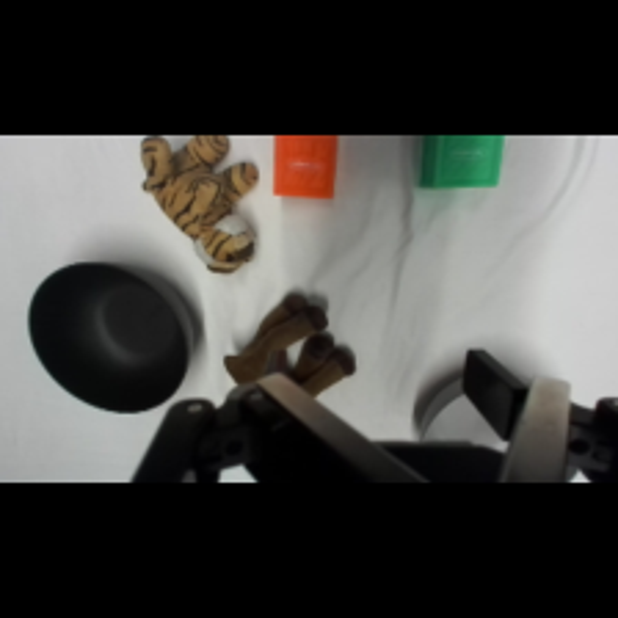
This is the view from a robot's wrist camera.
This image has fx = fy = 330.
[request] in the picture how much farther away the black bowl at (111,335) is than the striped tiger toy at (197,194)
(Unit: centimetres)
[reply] around 11.2 cm
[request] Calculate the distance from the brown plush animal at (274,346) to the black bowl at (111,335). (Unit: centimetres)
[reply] around 21.6 cm
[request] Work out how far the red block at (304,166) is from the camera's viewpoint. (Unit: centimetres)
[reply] around 29.4 cm
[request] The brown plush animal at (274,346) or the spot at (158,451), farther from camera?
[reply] the brown plush animal at (274,346)
